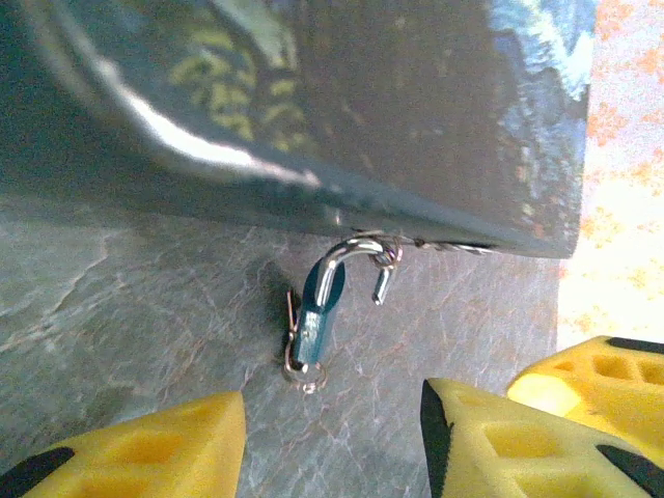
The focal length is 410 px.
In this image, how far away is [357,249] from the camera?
105 millimetres

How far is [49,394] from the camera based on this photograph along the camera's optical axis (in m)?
0.085

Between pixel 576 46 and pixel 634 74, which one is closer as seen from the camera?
pixel 576 46

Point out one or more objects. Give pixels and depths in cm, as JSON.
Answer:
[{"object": "starry-night tin", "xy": [342, 104], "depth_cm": 3.7}, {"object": "padlock", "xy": [312, 327], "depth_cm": 12.0}]

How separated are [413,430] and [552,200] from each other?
0.515 ft

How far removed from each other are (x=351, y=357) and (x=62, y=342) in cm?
11.0

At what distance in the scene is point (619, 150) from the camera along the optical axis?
558 mm

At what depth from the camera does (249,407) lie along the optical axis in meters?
0.128

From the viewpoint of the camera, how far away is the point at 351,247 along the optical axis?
10.5 centimetres

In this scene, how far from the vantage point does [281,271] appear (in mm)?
136

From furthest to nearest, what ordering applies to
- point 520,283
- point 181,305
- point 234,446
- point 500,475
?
point 520,283, point 181,305, point 234,446, point 500,475

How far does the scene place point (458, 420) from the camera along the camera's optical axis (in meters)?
0.070

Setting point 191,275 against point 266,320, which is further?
point 266,320

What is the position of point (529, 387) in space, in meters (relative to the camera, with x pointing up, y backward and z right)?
(-0.046, -0.136, 0.068)

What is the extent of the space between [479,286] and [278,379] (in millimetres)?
199

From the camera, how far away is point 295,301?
14.1cm

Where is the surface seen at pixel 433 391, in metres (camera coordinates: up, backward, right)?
(-0.029, -0.083, 0.022)
